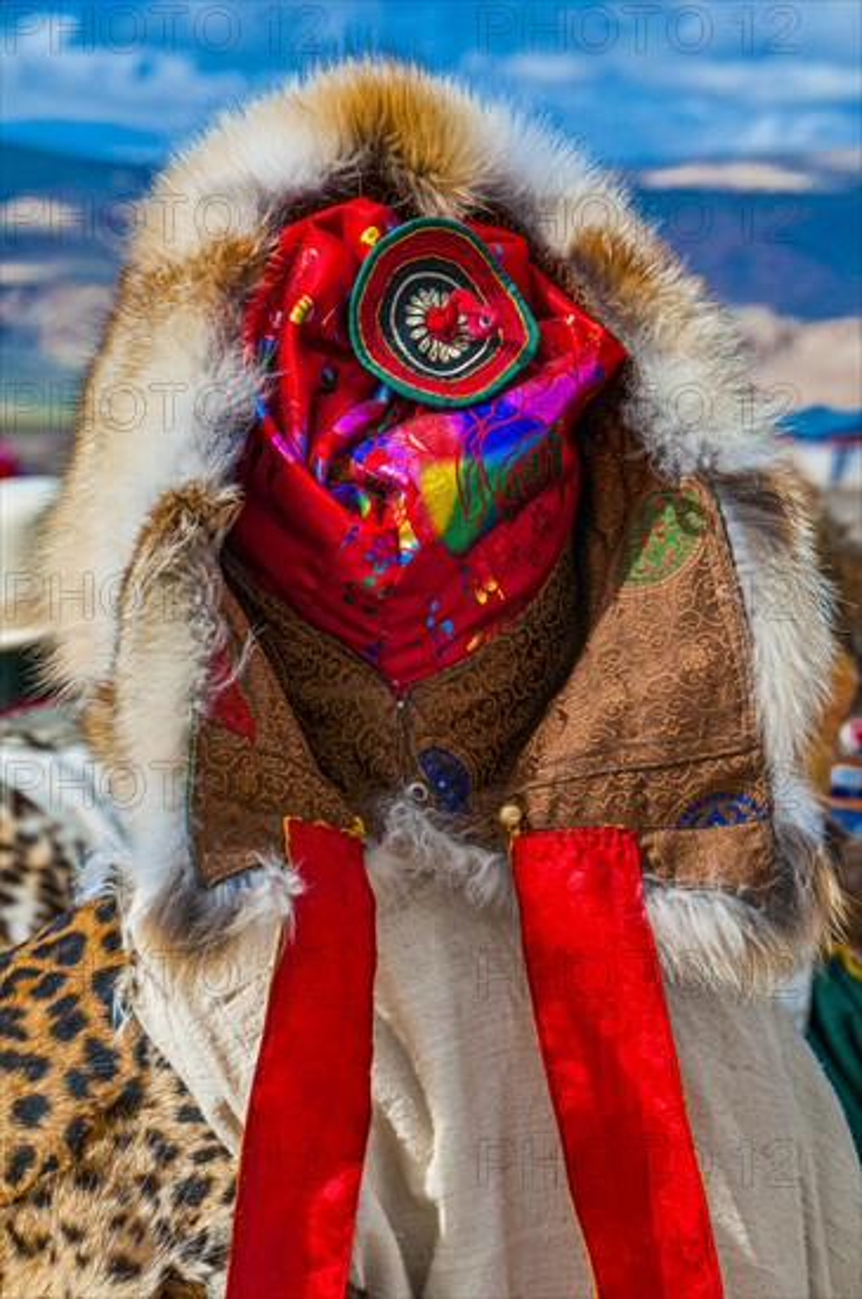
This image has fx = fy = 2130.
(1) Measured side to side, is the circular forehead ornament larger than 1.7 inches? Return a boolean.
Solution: True
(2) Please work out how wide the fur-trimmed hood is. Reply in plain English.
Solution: About 16.2 inches, judging by the image.
